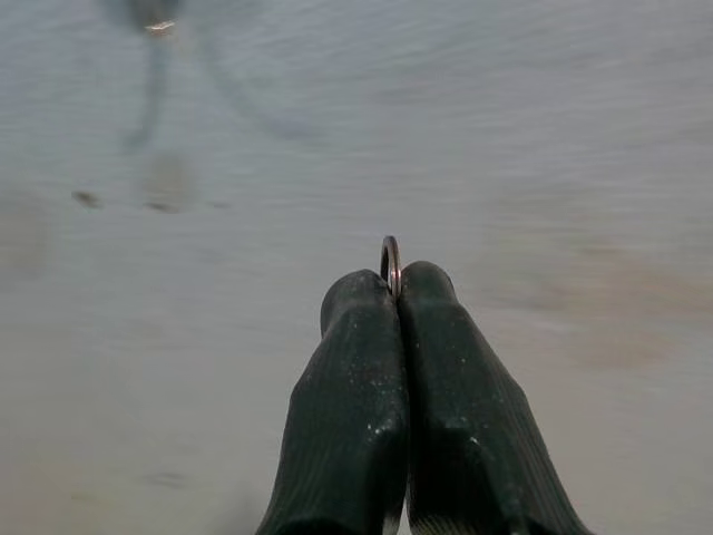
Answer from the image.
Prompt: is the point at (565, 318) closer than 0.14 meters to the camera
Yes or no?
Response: no

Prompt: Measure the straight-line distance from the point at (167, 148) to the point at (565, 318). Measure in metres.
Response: Somewhere around 0.169 meters.

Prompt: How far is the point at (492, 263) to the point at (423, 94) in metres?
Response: My estimate is 0.068 meters.

